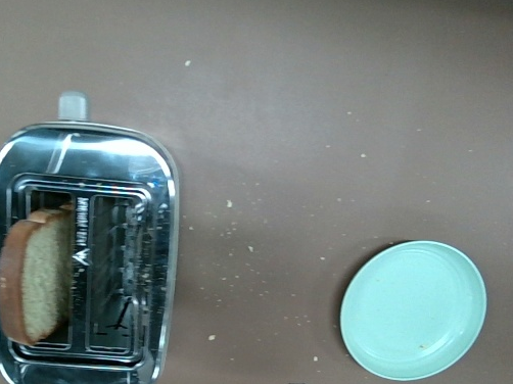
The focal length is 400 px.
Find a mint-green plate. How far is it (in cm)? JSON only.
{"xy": [415, 302], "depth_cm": 54.2}
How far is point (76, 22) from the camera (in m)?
0.460
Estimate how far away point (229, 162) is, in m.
0.500
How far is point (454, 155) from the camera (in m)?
0.509
